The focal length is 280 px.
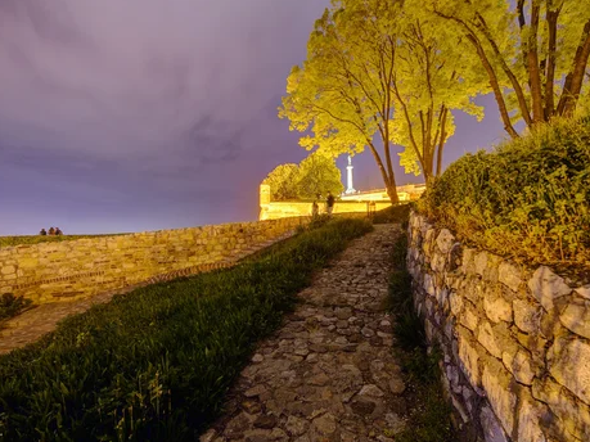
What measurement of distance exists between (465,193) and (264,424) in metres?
3.91

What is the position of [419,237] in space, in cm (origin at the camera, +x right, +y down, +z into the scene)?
(262, 35, 560)

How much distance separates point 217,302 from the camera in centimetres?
601

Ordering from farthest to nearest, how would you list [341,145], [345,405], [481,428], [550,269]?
[341,145] > [345,405] > [481,428] > [550,269]

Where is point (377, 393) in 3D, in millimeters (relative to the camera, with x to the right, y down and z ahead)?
(1093, 2264, 3499)

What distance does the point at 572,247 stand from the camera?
180cm

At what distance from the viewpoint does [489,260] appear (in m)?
2.51

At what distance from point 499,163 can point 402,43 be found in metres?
14.4

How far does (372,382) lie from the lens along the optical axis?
3.70m

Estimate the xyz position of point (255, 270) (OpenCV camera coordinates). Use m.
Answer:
(-0.96, 1.31, 7.50)

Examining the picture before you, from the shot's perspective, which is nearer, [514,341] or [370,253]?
[514,341]

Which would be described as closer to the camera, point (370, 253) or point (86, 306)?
point (370, 253)

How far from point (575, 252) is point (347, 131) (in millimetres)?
18250

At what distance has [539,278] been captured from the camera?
1.83 m

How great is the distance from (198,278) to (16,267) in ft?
31.0

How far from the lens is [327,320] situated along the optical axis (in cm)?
533

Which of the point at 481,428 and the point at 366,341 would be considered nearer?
the point at 481,428

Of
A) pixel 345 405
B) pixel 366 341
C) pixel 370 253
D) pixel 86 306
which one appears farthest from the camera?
pixel 86 306

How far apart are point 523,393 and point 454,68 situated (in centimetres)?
1395

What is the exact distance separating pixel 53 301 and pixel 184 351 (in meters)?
13.0

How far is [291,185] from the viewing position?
3922 cm

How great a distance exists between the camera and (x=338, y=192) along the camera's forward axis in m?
40.7

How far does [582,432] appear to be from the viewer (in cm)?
137
